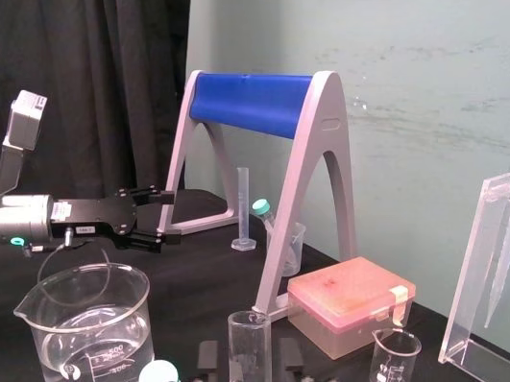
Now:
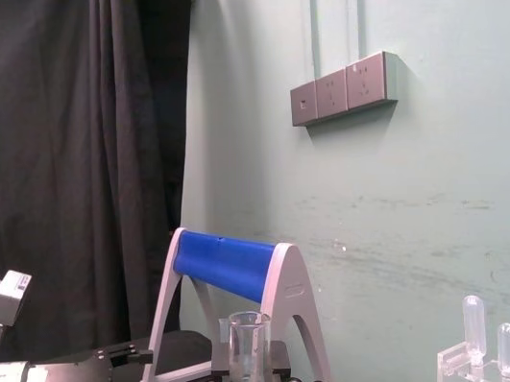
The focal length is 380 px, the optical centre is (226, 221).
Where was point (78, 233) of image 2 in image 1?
[76, 90]
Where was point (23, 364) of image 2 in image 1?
[46, 197]
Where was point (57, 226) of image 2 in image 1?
[52, 82]
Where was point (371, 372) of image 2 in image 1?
[376, 231]
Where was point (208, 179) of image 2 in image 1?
[216, 34]
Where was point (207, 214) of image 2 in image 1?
hidden
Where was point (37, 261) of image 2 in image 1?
hidden
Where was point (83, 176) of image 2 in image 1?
[76, 21]
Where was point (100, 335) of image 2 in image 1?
[107, 196]
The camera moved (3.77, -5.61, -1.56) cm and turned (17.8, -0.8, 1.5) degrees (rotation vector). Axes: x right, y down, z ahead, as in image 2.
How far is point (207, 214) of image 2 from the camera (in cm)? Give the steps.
Match in image 1: hidden, so can't triangulate
Estimated depth ~ 141.5 cm
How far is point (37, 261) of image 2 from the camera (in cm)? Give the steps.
Match in image 1: hidden, so can't triangulate
Estimated depth ~ 121.3 cm
